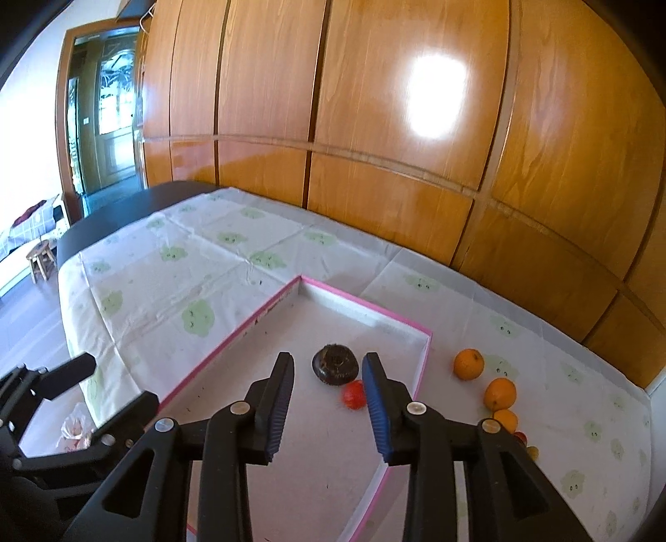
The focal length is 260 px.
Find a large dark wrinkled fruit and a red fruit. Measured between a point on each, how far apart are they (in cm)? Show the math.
Large dark wrinkled fruit: at (334, 364), depth: about 24.5 cm
Red fruit: at (352, 392), depth: about 22.8 cm
Offset across the image: about 3.0 cm
Depth offset = 24.5 - 22.8 = 1.7 cm
Distance = sqrt(offset across the image^2 + depth offset^2) = sqrt(3.0^2 + 1.7^2) = 3.4 cm
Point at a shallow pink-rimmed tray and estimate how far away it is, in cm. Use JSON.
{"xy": [327, 486], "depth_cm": 17.1}
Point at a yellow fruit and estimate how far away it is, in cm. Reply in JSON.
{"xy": [468, 364], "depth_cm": 26.3}
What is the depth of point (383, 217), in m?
0.527
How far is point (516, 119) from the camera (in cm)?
27.3
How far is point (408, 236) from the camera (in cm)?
51.7
